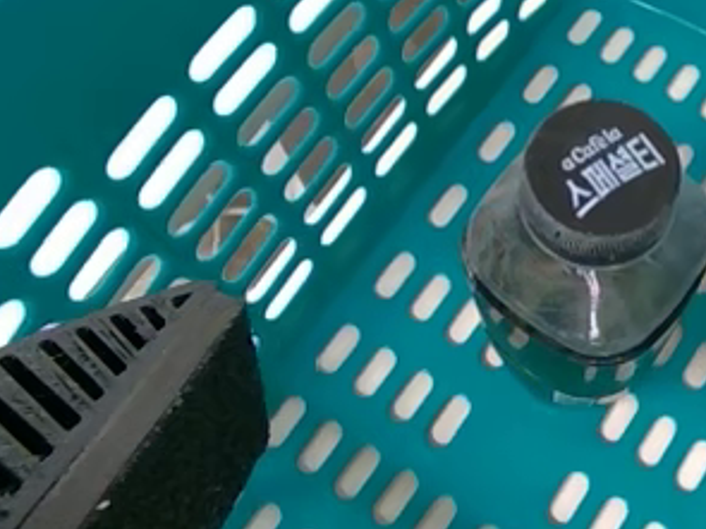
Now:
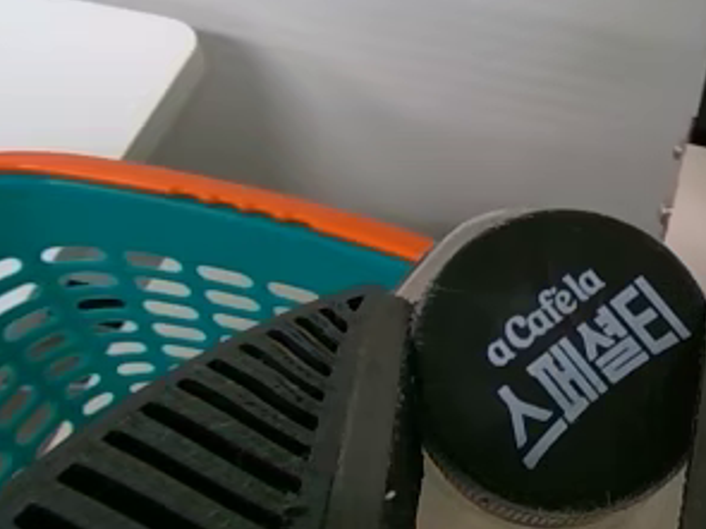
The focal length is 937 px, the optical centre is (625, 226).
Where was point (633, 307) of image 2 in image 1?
moved
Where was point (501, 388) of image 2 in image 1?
moved
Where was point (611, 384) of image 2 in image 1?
moved
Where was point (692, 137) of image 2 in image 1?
out of view
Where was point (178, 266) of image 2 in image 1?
out of view
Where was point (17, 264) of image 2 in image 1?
out of view
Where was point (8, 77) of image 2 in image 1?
out of view
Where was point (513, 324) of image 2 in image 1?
moved
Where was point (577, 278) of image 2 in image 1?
moved
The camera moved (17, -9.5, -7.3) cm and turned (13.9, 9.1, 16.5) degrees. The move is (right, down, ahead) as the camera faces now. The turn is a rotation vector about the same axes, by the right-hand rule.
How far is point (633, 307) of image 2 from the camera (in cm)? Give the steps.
Same point in image 1: it moved, so can't triangulate
Estimated depth ≈ 11.9 cm
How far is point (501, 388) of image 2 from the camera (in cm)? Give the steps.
Same point in image 1: it moved, so can't triangulate
Estimated depth ≈ 11.4 cm
